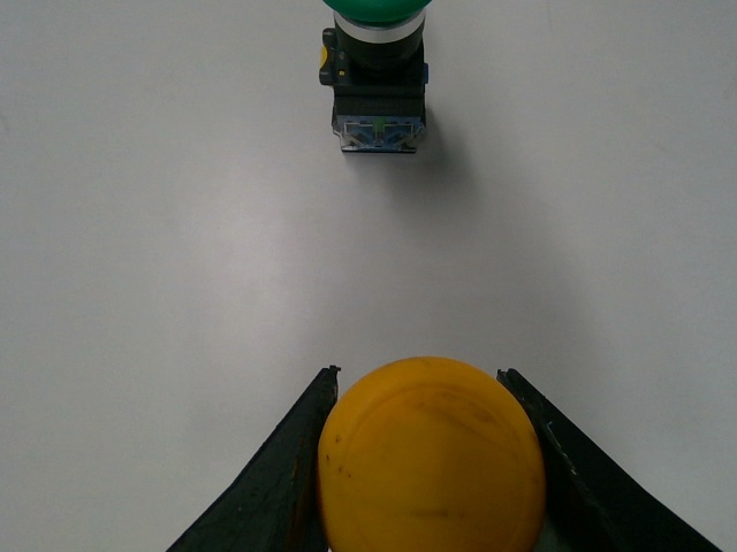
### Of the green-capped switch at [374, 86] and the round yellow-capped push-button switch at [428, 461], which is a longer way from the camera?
the green-capped switch

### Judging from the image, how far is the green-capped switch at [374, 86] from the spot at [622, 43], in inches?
5.5 inches

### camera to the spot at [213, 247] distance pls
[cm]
18.2 centimetres

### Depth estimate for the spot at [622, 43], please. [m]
0.215 metres

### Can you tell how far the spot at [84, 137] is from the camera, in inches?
7.8 inches

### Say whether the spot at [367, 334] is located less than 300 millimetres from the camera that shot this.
yes

